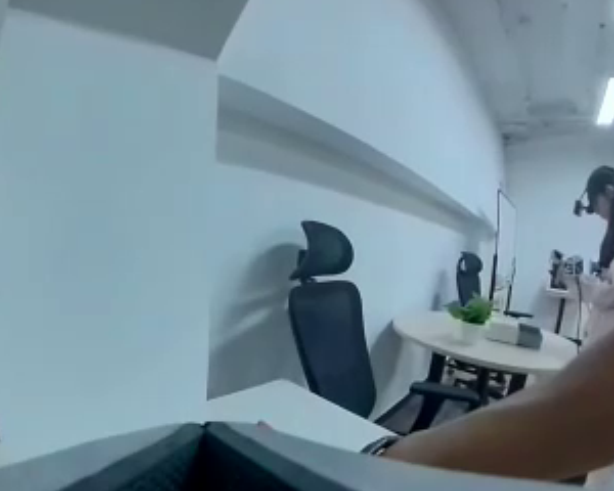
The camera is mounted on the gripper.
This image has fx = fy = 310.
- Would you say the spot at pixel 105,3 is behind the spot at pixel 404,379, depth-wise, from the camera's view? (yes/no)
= no
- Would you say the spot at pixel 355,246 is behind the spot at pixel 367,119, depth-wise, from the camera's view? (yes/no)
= yes
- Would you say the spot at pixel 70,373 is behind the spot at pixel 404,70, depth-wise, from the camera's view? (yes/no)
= no
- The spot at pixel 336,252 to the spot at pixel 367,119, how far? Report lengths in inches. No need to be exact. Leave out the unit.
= 20
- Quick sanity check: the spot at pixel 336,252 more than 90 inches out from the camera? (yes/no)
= no
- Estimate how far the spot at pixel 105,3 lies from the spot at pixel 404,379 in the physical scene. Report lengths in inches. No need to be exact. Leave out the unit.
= 93
